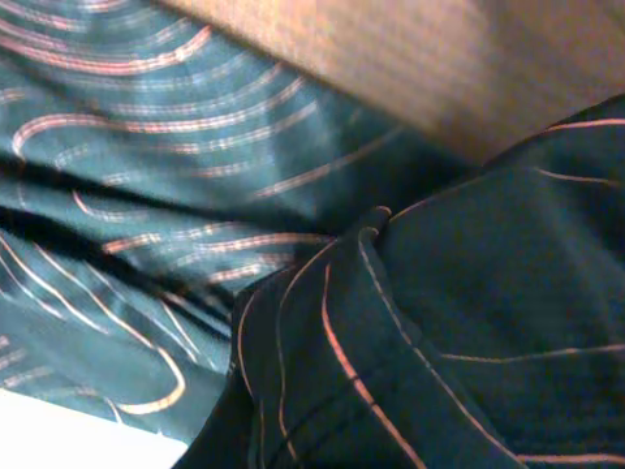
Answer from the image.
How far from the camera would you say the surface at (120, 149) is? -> 13.4 centimeters
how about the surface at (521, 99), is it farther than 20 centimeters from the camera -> no
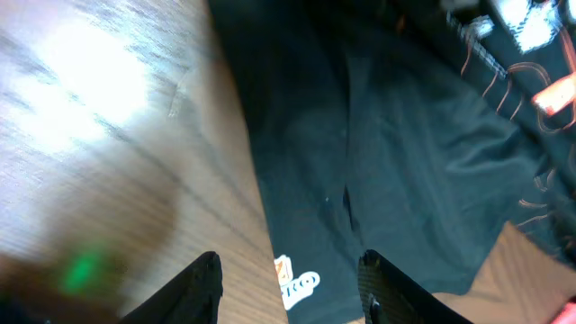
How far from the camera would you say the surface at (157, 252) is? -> 15.8 centimeters
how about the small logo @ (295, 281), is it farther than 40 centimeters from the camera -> no
